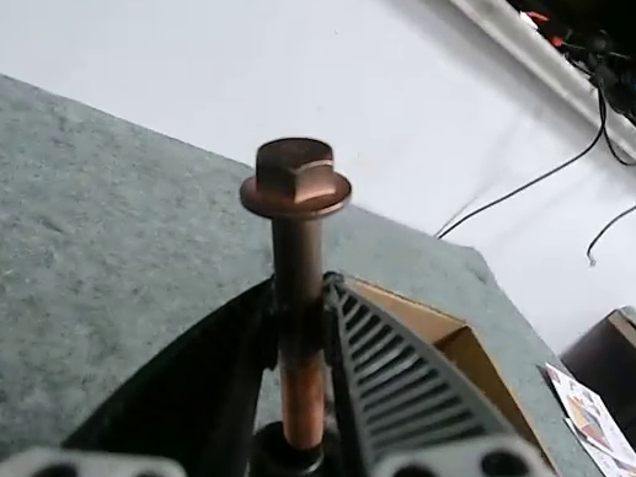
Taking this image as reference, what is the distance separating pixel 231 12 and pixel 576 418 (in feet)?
1.72

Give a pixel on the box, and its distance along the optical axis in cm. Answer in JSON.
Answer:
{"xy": [441, 328], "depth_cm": 46.8}

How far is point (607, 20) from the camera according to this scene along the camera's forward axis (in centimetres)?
72.5

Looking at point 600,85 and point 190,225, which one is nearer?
point 190,225

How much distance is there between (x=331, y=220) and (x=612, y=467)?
36.3cm

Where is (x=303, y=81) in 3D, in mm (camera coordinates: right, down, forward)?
(-14, -148, 517)

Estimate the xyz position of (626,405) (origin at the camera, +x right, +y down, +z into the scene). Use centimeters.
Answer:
(61.8, 33.3, 114.6)

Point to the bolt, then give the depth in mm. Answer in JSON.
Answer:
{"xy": [302, 241], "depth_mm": 114}

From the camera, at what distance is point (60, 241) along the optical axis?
12.11 inches

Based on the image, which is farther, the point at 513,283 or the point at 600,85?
the point at 513,283

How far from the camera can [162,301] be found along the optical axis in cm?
32.4

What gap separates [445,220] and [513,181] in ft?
0.35

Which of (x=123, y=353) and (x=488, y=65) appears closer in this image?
(x=123, y=353)

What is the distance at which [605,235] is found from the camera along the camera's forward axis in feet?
3.04

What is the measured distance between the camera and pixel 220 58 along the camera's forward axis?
18.33 inches

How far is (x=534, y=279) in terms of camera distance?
36.69 inches

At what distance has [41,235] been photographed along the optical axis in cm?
30.1

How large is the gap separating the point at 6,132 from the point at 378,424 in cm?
35.1

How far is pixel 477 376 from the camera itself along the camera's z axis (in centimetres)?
44.6
